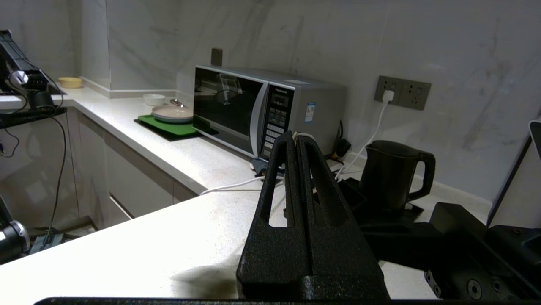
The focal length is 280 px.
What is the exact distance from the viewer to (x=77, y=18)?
1620 mm

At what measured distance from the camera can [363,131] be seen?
1.051m

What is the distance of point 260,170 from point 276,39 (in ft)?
2.189

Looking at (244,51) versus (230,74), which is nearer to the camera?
(230,74)

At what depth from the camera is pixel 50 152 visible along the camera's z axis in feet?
4.739

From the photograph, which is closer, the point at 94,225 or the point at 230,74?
the point at 230,74

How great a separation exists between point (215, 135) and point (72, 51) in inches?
55.55

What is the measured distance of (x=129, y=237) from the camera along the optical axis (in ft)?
1.762

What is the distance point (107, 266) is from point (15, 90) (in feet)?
4.138

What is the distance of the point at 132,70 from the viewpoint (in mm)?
1543

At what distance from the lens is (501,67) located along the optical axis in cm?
77.1

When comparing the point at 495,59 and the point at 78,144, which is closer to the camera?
the point at 495,59

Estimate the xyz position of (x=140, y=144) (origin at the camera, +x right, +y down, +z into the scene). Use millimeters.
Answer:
(-470, -45, 988)

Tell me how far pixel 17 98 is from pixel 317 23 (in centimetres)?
132.0

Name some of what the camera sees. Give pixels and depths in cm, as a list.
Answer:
- low black tray (382,214): 73.1 cm
- kettle (391,176): 71.0 cm

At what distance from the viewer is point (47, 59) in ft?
5.517

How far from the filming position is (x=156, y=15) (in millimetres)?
1527

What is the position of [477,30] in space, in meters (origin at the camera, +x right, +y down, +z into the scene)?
(0.588, -0.363, 0.788)
